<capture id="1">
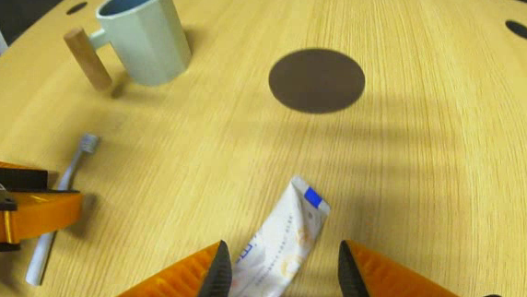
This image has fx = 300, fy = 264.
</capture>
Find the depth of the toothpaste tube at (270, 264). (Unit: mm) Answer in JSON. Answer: {"result_mm": 169}
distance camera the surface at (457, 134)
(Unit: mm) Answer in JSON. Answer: {"result_mm": 208}
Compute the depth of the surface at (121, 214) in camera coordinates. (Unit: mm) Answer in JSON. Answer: {"result_mm": 210}
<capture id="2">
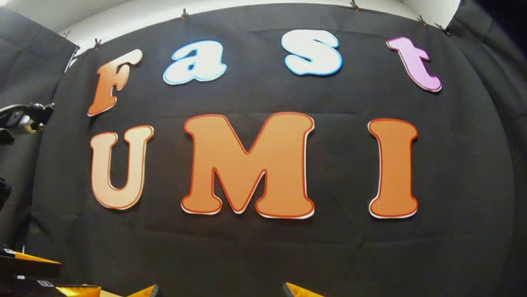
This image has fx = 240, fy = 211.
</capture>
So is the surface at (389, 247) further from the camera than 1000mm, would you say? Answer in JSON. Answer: {"result": false}
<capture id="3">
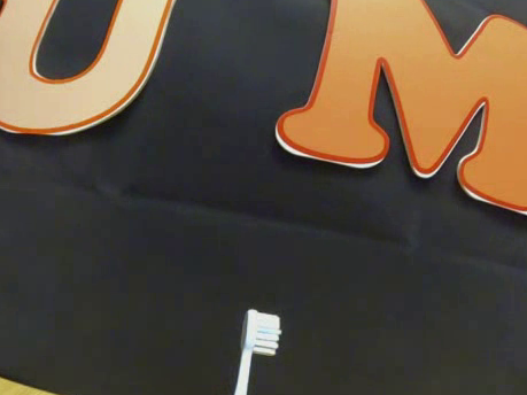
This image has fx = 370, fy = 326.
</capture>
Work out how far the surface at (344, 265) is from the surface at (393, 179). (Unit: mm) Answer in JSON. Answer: {"result_mm": 123}
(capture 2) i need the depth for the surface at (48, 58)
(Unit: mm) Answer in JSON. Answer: {"result_mm": 711}
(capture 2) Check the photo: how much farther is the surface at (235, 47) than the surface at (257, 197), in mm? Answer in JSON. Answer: {"result_mm": 167}
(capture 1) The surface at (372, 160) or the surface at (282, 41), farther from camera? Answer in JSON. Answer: {"result": "surface at (282, 41)"}
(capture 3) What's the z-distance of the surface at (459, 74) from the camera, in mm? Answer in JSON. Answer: {"result_mm": 385}
